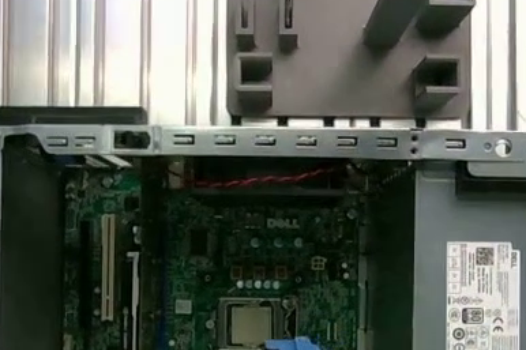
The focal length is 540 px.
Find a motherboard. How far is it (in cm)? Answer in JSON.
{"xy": [183, 275], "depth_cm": 44.5}
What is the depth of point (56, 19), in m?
0.463
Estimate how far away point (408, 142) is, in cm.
29.3
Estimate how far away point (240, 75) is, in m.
0.422
